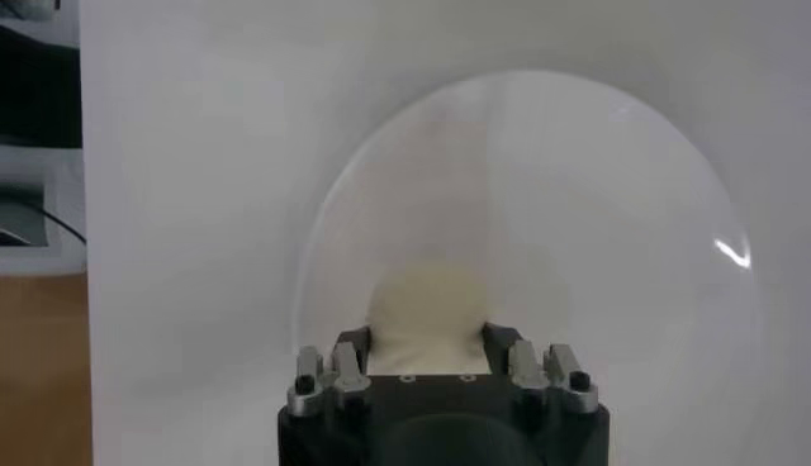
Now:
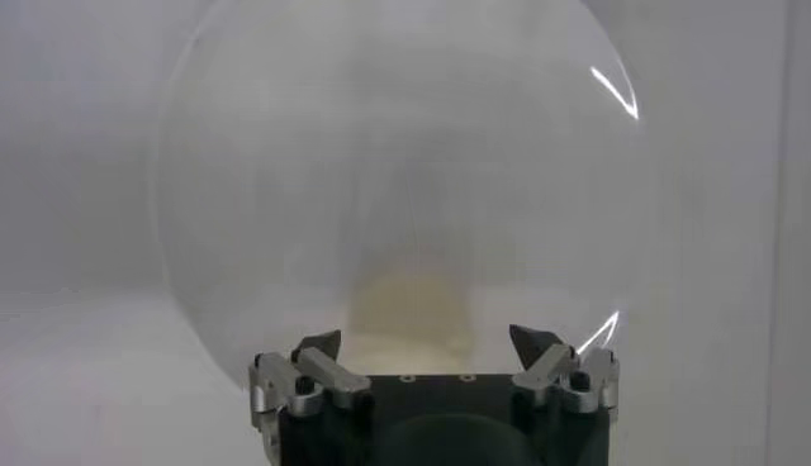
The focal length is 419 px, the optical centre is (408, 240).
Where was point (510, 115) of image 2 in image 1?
[605, 227]
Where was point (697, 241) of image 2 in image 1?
out of view
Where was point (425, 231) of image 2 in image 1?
[534, 346]
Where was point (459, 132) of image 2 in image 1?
[558, 249]
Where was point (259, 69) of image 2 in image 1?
[378, 217]
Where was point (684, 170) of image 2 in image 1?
[788, 256]
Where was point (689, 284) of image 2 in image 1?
out of view
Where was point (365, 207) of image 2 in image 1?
hidden
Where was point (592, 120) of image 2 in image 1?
[688, 224]
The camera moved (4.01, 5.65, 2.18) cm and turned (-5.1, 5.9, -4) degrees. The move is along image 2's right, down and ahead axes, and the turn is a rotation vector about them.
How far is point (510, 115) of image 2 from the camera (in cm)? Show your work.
Match in image 1: (605, 227)
Lens distortion: small
With the camera's turn undone = (605, 227) rotated by (5.1, -5.9, 4) degrees = (557, 203)
Shift in y = 203 − 115 = 88 px
Pixels from centre = 203 − 240 = -37 px
Depth = (focal length × move down − pixels from centre × move ahead) / shift = (419 × 5.65 − (-37) × 2.18) / 88 = (2367.35 − (-80.66)) / 88 = 2448.01 / 88 = 27.8 cm
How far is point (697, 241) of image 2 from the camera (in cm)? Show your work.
Match in image 1: out of view, so can't triangulate
Depth by eye ≈ 32.9 cm
